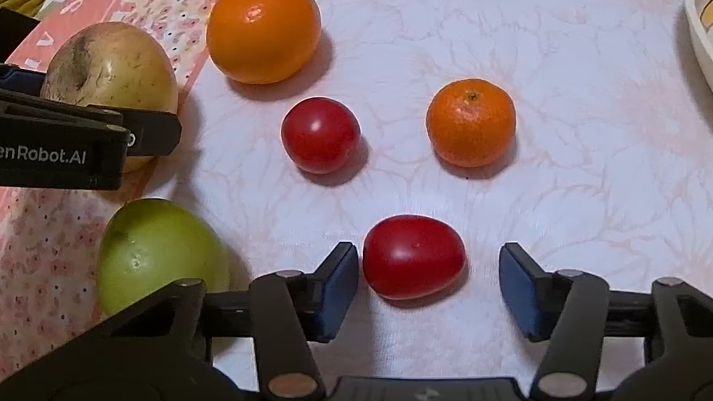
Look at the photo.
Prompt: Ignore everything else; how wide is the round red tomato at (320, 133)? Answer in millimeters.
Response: Close to 31 millimeters.

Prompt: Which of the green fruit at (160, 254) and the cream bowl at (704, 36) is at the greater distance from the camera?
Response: The cream bowl sits farther back.

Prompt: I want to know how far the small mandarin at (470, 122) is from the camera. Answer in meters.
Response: Approximately 0.171 meters.

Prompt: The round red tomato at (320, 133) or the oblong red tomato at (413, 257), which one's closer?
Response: Looks like the oblong red tomato.

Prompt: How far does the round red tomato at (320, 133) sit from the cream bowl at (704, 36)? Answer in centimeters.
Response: Straight line: 17.7 centimeters.

